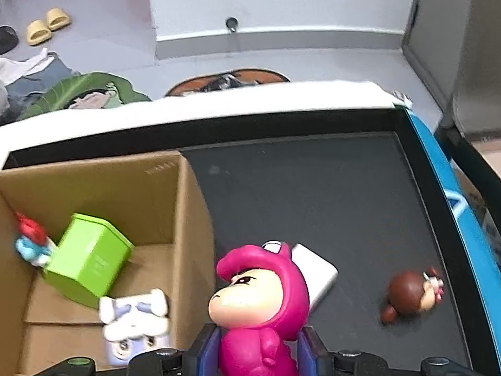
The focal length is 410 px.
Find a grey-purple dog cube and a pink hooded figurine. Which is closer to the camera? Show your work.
Grey-purple dog cube: pixel (135, 319), depth ≈ 24.0 cm
Pink hooded figurine: pixel (259, 322), depth ≈ 13.5 cm
Compare the depths: 13.5 < 24.0
Answer: pink hooded figurine
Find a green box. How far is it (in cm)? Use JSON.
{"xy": [89, 254], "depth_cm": 26.0}
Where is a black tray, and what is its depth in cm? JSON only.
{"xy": [335, 205], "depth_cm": 34.6}
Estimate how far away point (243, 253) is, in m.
0.15
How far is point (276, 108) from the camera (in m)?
0.42
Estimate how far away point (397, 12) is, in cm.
125.9
